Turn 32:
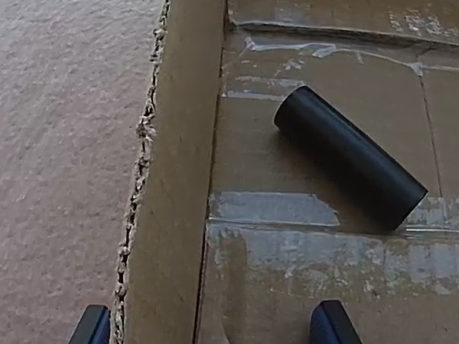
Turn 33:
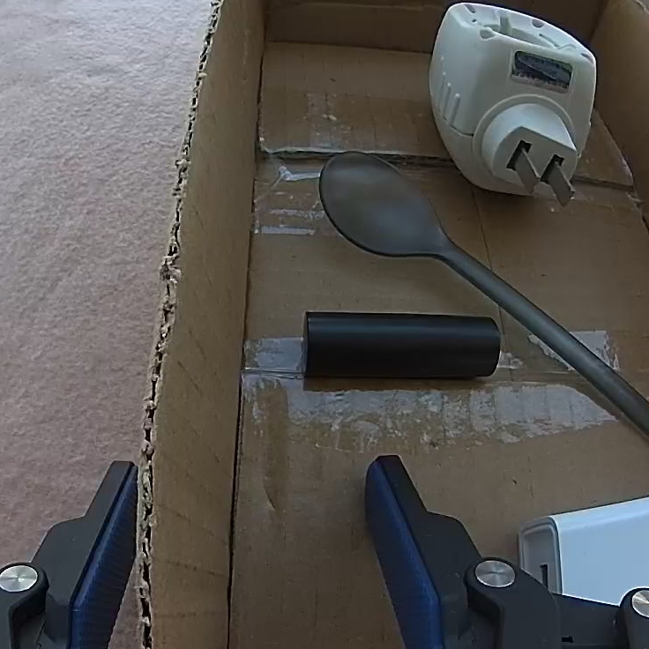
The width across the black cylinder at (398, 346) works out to 1.7 cm.
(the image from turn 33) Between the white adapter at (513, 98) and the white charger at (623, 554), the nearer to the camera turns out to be the white charger.
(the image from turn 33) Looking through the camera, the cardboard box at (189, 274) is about 9.7 cm away.
